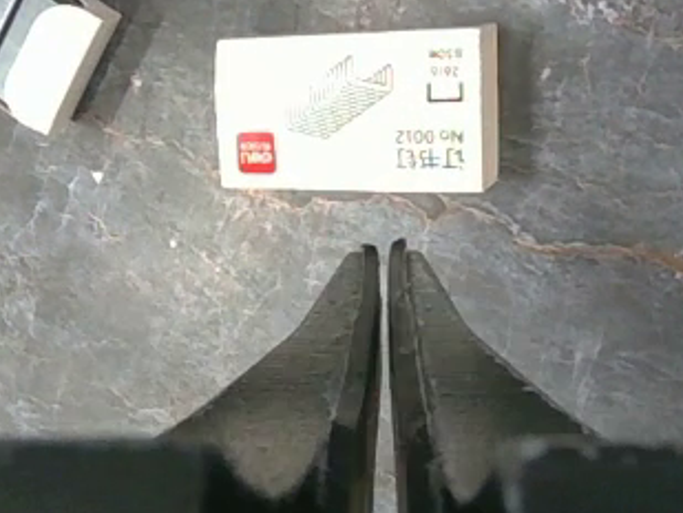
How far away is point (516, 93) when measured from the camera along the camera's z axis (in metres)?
0.185

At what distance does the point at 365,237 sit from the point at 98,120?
7.1 centimetres

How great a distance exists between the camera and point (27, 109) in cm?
21.1

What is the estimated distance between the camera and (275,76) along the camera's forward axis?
186mm

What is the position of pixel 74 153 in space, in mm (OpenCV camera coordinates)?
(-63, -24, 227)

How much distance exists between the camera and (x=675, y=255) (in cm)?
17.9

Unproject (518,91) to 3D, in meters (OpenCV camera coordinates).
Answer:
(0.035, -0.033, 0.185)

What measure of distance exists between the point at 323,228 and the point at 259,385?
113 millimetres

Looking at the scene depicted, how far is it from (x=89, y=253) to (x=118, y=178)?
0.065 feet

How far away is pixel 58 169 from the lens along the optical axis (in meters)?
0.229

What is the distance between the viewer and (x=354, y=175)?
0.603 feet

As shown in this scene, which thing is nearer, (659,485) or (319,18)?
(659,485)

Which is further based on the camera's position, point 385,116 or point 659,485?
point 385,116

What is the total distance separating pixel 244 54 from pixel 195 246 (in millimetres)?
50

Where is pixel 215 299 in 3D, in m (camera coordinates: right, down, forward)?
(-0.028, 0.009, 0.218)

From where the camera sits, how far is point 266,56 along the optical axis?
18.7cm

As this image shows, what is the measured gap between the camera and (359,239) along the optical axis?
0.203 m

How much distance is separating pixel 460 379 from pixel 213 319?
132 mm

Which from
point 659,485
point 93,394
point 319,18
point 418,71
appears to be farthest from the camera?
point 93,394

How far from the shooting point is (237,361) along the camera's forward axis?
218mm

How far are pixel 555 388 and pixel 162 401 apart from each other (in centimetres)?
9.2

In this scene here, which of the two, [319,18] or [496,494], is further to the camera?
[319,18]

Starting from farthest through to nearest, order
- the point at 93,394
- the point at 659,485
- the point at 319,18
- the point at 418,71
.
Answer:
1. the point at 93,394
2. the point at 319,18
3. the point at 418,71
4. the point at 659,485
